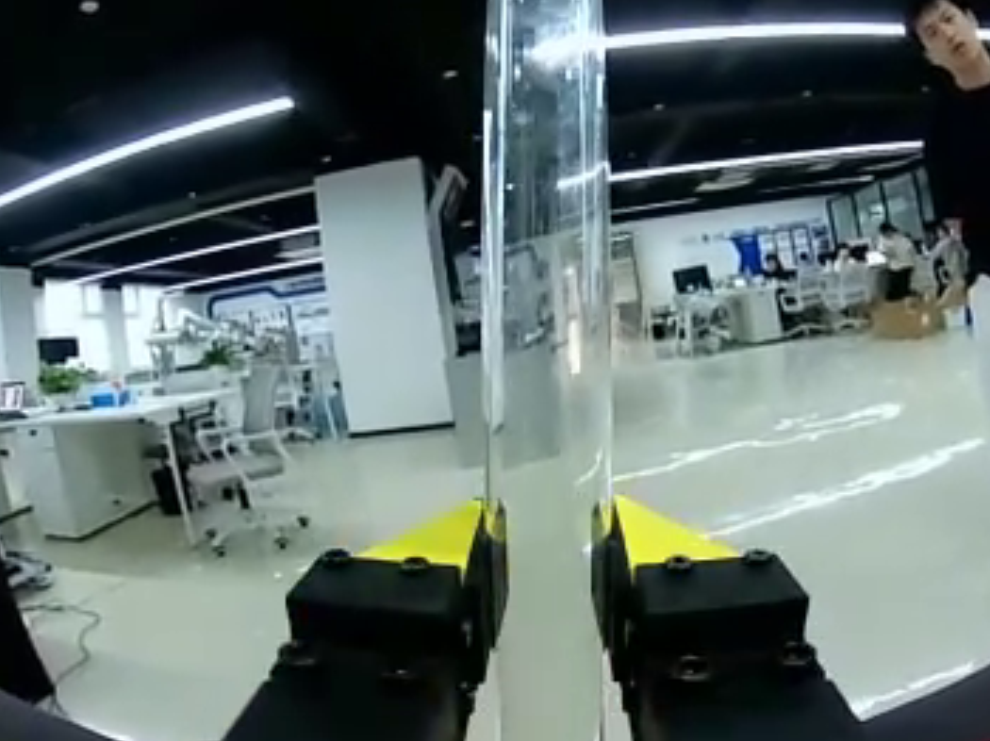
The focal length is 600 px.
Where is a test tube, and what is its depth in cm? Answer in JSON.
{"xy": [550, 408], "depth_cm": 10.4}
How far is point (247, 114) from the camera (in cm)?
347.2
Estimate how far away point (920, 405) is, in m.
3.180
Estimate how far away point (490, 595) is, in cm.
10.0
